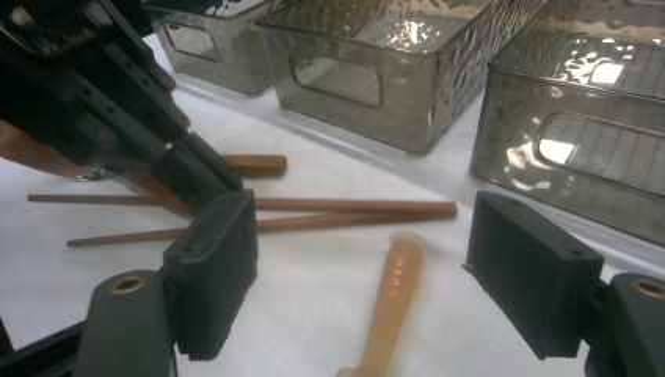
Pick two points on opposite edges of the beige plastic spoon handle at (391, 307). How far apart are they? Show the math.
True size ≈ 1.4 cm
Edge pixels: (376, 303), (404, 311)
Size in the image = √((404 − 376)² + (311 − 303)²) = 29 px
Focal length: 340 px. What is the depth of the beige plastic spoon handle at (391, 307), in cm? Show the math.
Distance from the camera = focal length × true size ÷ size in the image = 340 × 1.4 ÷ 29 = 16.4 cm
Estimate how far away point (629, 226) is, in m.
0.176
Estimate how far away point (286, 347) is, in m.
0.163
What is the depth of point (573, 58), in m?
0.318
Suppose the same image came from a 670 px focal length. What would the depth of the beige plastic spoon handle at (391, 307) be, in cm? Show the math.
Distance from the camera = focal length × true size ÷ size in the image = 670 × 1.4 ÷ 29 = 32.3 cm
